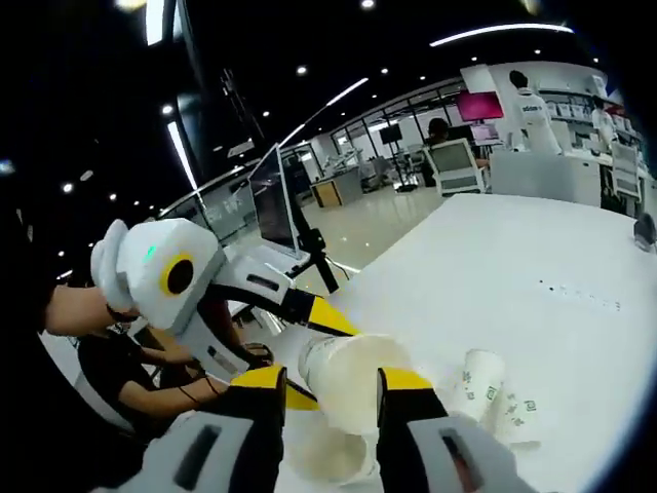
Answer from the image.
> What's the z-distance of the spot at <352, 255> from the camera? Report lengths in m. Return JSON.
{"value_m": 2.406}
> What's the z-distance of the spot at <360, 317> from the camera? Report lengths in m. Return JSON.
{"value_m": 0.456}
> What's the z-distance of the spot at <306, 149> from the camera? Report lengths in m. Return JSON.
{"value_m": 5.488}
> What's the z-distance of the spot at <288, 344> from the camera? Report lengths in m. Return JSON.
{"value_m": 0.465}
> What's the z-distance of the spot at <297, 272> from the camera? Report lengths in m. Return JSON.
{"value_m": 0.434}
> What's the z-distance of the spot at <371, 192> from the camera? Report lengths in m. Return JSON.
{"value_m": 5.066}
